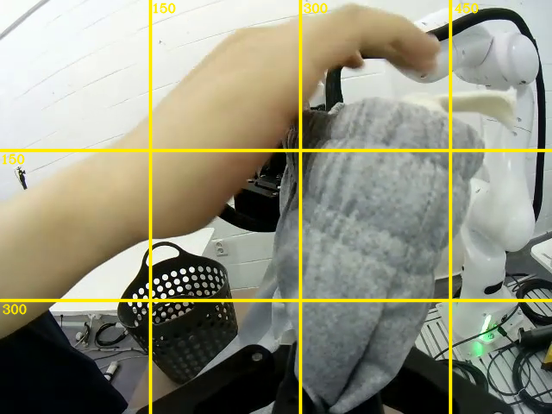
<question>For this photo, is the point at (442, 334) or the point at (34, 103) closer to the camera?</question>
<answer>The point at (442, 334).</answer>
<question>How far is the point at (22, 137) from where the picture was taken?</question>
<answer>5.2 ft from the camera.</answer>
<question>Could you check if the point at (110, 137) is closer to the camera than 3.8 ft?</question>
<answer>No.</answer>
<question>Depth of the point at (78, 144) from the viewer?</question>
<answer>It's about 5.3 ft away.</answer>
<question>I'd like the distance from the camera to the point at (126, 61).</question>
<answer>Estimated at 4.8 ft.</answer>
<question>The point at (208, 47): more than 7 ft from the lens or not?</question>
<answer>No.</answer>
